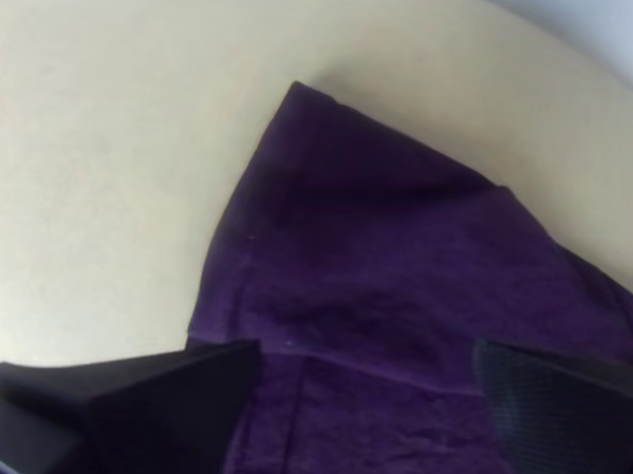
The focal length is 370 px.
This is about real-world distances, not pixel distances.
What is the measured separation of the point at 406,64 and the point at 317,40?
5.9cm

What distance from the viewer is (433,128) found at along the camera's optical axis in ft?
0.68

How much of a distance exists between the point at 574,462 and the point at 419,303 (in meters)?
0.11

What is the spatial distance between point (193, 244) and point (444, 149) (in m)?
0.15

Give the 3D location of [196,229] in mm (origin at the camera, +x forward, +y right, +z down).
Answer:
(165, -57, -4)

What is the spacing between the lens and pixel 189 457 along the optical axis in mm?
68

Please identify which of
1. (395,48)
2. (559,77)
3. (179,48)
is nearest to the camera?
(179,48)

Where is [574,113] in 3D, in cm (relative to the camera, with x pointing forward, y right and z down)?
(25.3, 22.5, -11.7)

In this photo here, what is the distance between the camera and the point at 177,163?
0.17 metres

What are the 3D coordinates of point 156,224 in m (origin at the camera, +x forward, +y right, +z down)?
(0.161, -0.076, -0.007)

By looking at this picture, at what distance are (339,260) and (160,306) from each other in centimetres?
8.5

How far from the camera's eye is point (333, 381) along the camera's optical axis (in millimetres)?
158

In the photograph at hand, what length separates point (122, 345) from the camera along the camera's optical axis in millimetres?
146

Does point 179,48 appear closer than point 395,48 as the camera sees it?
Yes

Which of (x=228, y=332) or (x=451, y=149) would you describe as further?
(x=451, y=149)

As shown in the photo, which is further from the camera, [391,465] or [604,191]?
[604,191]

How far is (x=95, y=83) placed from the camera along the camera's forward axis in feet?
0.54

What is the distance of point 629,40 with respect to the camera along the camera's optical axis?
0.884ft

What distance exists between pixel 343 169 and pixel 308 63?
0.08 meters

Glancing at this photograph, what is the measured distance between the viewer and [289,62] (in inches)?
7.59

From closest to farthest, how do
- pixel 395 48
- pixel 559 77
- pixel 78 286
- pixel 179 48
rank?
pixel 78 286 → pixel 179 48 → pixel 395 48 → pixel 559 77

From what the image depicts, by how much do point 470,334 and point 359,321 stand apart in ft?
0.19

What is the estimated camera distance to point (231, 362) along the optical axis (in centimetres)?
8.9
